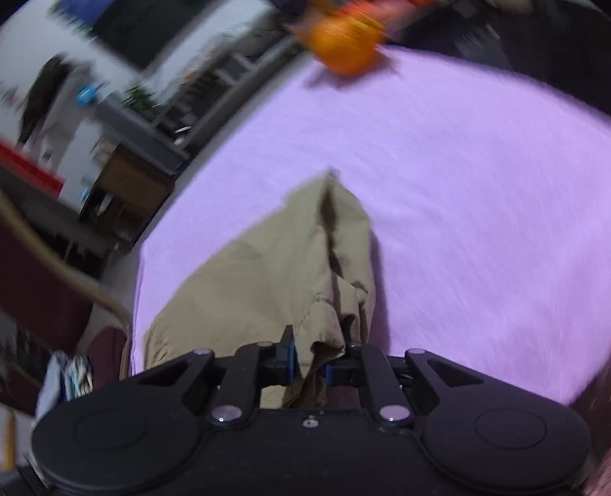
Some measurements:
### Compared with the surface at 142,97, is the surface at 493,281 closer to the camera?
yes

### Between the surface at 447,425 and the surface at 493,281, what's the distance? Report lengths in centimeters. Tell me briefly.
12.9 centimeters

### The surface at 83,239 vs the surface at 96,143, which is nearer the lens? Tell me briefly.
Looks like the surface at 96,143.

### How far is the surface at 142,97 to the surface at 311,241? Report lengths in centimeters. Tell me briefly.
About 238.3 centimeters.

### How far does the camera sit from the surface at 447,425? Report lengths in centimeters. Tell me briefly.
5.0 centimeters.

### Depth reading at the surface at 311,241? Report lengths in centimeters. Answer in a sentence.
It's 16.8 centimeters away.

